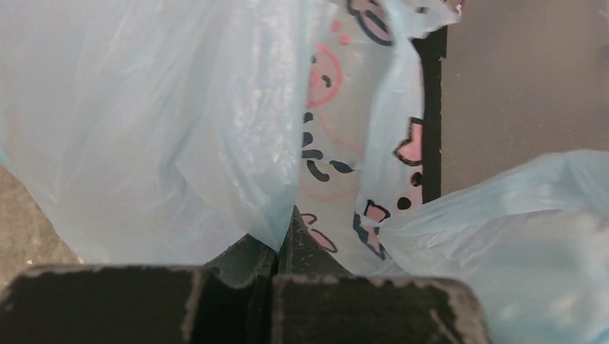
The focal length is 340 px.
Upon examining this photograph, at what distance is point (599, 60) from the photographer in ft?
2.034

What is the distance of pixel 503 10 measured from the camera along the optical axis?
0.566 meters

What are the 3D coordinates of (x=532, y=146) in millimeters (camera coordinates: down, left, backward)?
(-40, -357, -525)

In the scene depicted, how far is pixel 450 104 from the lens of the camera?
489 mm

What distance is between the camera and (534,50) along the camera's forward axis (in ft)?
1.875

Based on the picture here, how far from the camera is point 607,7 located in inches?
26.01

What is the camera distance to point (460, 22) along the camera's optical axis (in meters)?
0.528

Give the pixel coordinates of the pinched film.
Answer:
(150,115)

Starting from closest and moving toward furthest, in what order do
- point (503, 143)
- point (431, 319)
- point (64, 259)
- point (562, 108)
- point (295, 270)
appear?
point (431, 319), point (295, 270), point (64, 259), point (503, 143), point (562, 108)

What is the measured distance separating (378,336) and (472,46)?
1.966 feet

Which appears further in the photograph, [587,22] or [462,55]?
[587,22]

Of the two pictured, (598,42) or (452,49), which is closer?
(452,49)

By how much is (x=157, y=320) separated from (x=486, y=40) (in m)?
0.635

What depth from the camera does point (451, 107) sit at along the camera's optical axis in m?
0.489

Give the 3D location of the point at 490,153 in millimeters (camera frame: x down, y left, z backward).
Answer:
(-27, -275, -495)

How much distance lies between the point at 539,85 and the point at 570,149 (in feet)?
0.385

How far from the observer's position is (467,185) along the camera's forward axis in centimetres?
47.0

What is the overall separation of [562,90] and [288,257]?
681mm
